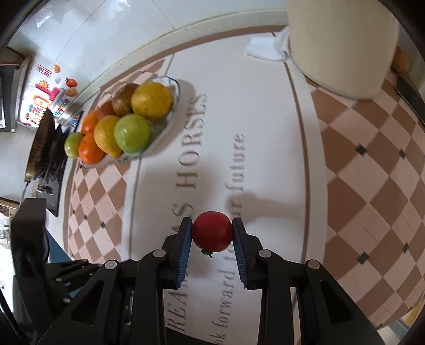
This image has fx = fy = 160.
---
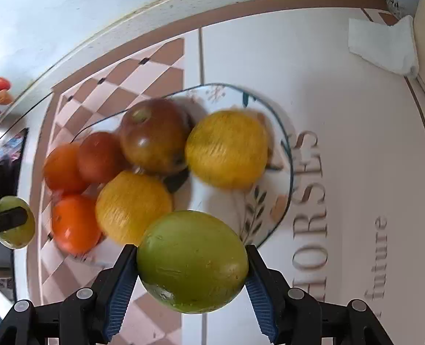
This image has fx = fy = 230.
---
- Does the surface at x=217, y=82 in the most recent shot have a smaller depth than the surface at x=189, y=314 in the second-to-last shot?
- no
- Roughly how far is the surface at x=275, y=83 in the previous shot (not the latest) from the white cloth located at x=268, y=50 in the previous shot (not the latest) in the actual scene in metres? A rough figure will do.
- roughly 0.07 m
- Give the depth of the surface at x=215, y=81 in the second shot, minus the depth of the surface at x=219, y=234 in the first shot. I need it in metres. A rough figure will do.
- 0.12 m
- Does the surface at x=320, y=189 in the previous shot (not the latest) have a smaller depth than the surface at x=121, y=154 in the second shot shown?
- yes
